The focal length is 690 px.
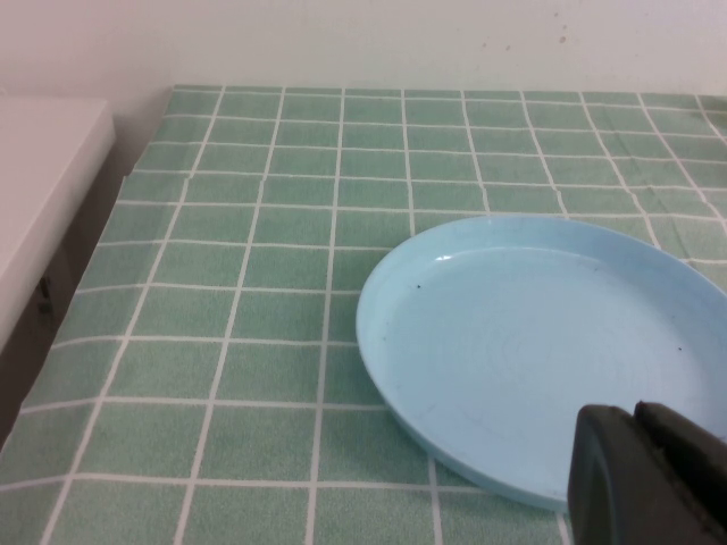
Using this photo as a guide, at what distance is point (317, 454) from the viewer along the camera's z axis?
0.324 meters

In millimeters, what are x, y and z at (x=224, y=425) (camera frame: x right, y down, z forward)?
(-68, 71, 334)

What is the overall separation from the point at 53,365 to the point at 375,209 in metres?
0.226

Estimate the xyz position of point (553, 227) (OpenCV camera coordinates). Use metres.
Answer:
(0.121, -0.033, 0.447)

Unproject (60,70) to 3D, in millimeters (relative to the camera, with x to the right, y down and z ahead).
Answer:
(-257, -176, 588)

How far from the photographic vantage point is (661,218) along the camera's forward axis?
0.488 metres

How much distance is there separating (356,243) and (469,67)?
0.815ft

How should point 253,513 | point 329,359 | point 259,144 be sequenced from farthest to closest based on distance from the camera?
point 259,144
point 329,359
point 253,513

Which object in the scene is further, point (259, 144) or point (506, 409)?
point (259, 144)

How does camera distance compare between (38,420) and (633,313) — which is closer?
(38,420)

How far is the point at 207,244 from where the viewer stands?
43.8cm

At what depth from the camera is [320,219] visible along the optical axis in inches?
18.34

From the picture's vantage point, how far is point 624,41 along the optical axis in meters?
0.603

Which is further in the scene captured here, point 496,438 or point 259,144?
point 259,144

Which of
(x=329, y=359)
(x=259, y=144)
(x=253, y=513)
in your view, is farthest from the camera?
(x=259, y=144)

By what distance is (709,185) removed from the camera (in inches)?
20.62

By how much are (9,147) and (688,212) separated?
0.487 m

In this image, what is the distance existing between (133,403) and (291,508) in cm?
9.7

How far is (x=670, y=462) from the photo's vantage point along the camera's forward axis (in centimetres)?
9.4

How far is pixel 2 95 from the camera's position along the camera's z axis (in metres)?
0.575

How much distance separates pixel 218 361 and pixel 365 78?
1.115 feet

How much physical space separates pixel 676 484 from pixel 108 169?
2.011 feet

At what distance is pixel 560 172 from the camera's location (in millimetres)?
529
